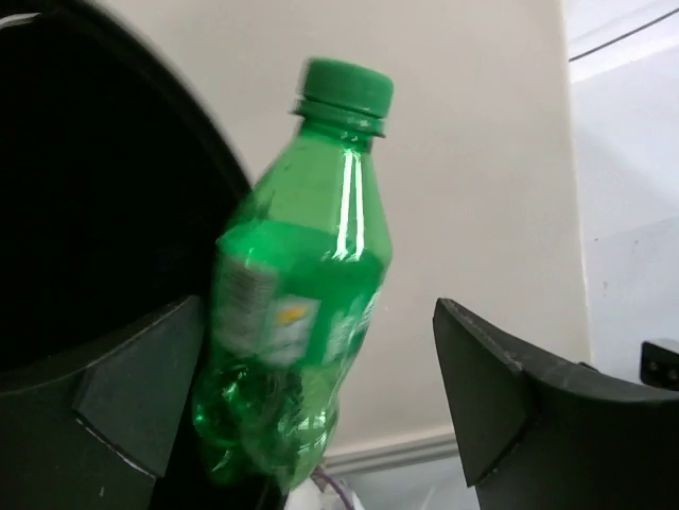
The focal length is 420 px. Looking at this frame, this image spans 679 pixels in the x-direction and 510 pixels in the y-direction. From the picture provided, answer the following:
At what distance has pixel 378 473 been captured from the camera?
834 mm

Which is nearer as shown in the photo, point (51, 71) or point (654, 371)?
point (51, 71)

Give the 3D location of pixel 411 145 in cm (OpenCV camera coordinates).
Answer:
(9.1, -13.1, 47.7)

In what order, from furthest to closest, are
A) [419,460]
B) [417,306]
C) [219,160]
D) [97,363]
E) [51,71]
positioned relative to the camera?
[419,460] → [417,306] → [219,160] → [51,71] → [97,363]

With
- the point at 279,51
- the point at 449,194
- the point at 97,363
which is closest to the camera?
the point at 97,363

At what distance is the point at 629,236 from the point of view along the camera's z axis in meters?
0.647

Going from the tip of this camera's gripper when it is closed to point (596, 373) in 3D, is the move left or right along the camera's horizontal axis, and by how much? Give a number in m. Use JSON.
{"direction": "right", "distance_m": 0.057}

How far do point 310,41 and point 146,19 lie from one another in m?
0.168

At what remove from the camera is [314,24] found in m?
0.416

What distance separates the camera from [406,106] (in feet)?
1.490

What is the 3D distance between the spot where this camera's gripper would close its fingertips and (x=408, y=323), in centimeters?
48.3

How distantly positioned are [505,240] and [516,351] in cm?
47.5

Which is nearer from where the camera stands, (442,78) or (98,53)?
(98,53)

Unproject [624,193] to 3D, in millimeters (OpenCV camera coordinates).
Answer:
(484, -108, 681)

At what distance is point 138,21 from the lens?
421 mm

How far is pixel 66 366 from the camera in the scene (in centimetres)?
8.4

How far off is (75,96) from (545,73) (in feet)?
1.386

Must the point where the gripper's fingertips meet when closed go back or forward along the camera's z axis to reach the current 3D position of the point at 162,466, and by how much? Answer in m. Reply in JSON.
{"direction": "back", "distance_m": 0.032}

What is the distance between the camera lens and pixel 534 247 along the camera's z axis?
532 millimetres

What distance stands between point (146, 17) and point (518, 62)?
380 millimetres

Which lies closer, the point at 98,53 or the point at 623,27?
the point at 98,53

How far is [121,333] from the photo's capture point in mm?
107

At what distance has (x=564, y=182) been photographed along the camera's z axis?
484 mm

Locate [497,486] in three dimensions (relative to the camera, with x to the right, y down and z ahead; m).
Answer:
(0.037, 0.050, 0.091)

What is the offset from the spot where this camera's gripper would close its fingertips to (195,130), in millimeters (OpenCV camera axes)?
(-74, -92, 93)

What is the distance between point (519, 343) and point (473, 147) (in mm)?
416
